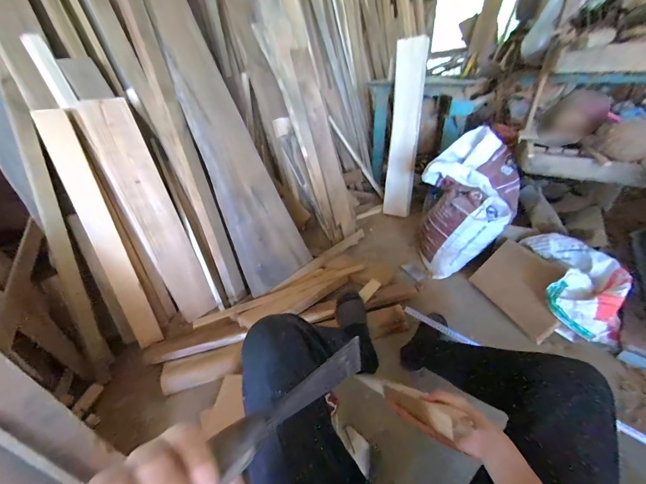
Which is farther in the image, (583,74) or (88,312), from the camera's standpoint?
(583,74)

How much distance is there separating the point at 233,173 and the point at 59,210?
0.548m

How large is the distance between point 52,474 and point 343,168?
1908 mm

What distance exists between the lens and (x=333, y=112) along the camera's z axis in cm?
198.1

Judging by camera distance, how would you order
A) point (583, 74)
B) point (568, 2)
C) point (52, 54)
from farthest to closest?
point (583, 74)
point (568, 2)
point (52, 54)

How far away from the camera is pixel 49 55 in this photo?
2.606 ft

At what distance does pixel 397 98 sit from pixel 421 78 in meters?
0.150

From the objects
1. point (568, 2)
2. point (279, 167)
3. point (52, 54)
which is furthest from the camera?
point (279, 167)

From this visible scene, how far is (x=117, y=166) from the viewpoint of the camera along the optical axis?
91.4 cm

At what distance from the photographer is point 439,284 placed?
125.4 centimetres

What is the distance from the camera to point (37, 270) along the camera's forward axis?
0.879 metres

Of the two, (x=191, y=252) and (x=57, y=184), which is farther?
(x=191, y=252)

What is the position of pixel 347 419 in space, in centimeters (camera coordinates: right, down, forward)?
(6.7, 48.8, 76.8)

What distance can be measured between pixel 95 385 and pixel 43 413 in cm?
31.1

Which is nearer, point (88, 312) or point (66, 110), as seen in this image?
point (66, 110)

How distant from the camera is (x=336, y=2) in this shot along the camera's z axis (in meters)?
2.011

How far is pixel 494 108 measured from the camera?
6.087ft

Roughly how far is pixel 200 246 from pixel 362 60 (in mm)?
2217

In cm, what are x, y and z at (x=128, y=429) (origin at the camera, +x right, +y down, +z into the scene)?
(-53.5, 51.8, 76.8)

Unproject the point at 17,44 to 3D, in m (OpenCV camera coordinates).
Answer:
(-0.851, -0.552, 0.776)

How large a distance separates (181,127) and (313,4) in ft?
4.790

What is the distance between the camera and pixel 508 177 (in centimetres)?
120.2

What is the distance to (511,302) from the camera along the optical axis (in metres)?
1.553
